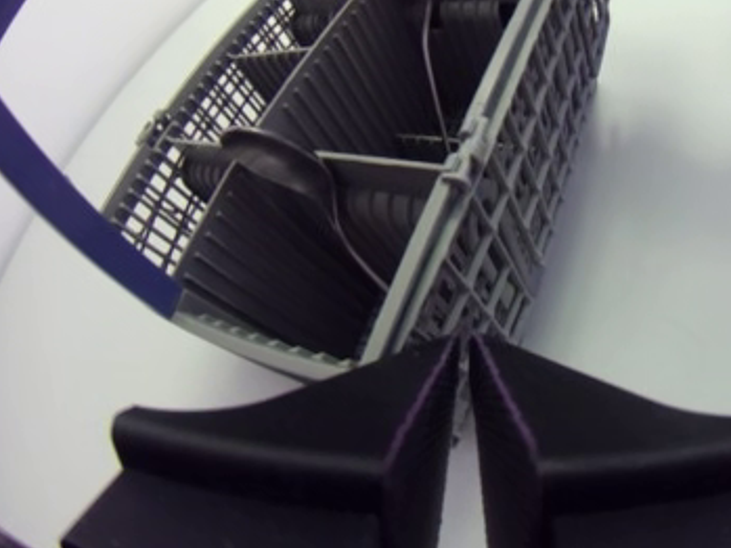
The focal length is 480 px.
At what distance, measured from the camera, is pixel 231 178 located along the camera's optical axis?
18.4 cm

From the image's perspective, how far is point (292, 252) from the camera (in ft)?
0.680

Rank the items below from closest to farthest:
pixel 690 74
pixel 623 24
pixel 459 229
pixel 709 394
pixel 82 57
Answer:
1. pixel 459 229
2. pixel 709 394
3. pixel 690 74
4. pixel 623 24
5. pixel 82 57

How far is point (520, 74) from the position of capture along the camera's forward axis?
0.134m

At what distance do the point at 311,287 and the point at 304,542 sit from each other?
0.180 meters

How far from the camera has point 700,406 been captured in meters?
0.149

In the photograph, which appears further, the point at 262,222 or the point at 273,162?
the point at 262,222

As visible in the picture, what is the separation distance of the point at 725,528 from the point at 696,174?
215mm

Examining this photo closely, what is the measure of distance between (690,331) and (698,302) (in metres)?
0.014

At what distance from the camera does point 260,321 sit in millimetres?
204

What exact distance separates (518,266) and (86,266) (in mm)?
405

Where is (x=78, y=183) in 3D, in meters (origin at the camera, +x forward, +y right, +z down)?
(0.505, -0.362, -0.098)

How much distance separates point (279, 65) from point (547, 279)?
164mm

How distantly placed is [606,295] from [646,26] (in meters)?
0.194

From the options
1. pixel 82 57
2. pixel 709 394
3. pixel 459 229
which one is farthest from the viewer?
pixel 82 57

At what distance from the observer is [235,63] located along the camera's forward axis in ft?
0.750

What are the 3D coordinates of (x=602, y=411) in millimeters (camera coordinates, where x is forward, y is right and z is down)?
(52, 29, 18)

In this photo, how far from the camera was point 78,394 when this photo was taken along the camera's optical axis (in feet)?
1.089

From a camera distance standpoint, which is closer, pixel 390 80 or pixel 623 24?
pixel 390 80

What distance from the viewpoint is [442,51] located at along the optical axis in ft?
0.690

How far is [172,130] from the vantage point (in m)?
0.217

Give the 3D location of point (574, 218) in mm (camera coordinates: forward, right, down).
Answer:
(210, 99, -26)

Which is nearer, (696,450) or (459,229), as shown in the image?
(696,450)
